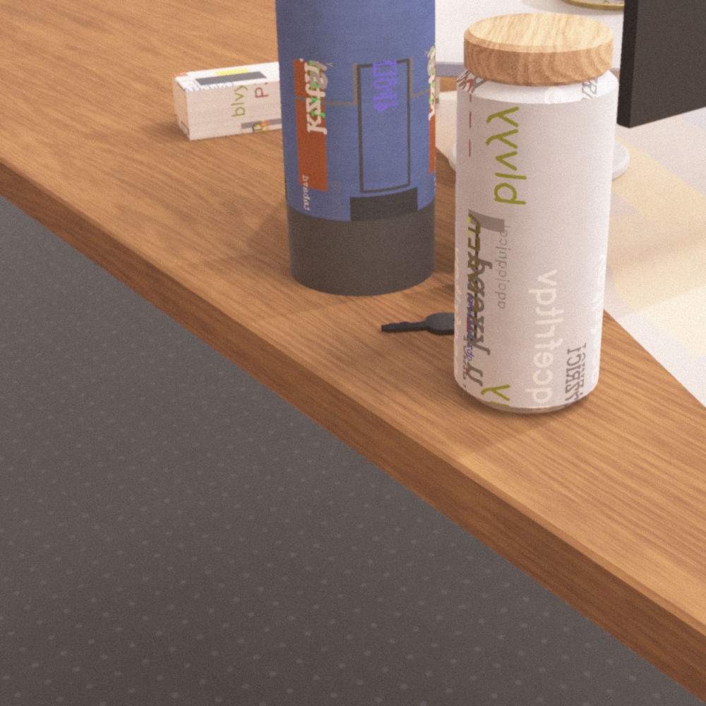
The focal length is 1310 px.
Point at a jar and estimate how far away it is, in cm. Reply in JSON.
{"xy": [532, 208], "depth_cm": 49.5}
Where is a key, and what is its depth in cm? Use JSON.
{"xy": [431, 325], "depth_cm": 61.2}
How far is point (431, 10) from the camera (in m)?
0.611
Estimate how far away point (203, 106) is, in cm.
87.2
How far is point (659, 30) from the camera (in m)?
0.555
